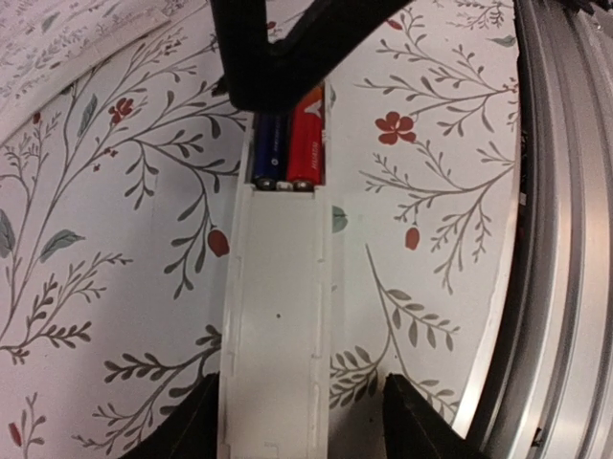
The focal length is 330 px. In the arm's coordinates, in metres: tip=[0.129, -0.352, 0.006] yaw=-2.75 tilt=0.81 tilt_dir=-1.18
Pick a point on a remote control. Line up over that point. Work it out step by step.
Remote control: pixel (278, 325)
Where the gripper would land: (304, 390)
Gap right in the picture ≈ -0.007 m
Gap up in the picture ≈ 0.019 m
Picture right, in the arm's axes = (cos(yaw), sin(yaw)) = (cos(-2.75), sin(-2.75)) = (-0.924, -0.382)
Picture up, in the arm's axes = (-sin(yaw), cos(yaw)) = (0.382, -0.924)
Move = gap right * picture right + gap up * picture up = -0.007 * (-0.924, -0.382) + 0.019 * (0.382, -0.924) = (0.014, -0.015) m
New position = tip + move = (0.129, -0.352) + (0.014, -0.015) = (0.143, -0.367) m
Length of the move = sqrt(0.014^2 + (-0.015)^2) = 0.021 m
Lined up before moving (within 0.02 m)? 0.021 >= 0.02, so no
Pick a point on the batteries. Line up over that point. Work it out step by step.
Batteries: pixel (292, 153)
Where the gripper would land: (304, 390)
Gap right in the picture ≈ -0.003 m
Gap up in the picture ≈ 0.072 m
Picture right, in the arm's axes = (cos(yaw), sin(yaw)) = (cos(-2.75), sin(-2.75)) = (-0.924, -0.382)
Picture up, in the arm's axes = (-sin(yaw), cos(yaw)) = (0.382, -0.924)
Move = gap right * picture right + gap up * picture up = -0.003 * (-0.924, -0.382) + 0.072 * (0.382, -0.924) = (0.030, -0.065) m
New position = tip + move = (0.129, -0.352) + (0.030, -0.065) = (0.159, -0.417) m
Length of the move = sqrt(0.030^2 + (-0.065)^2) = 0.072 m
Lined up before moving (within 0.02 m)? 0.072 >= 0.02, so no
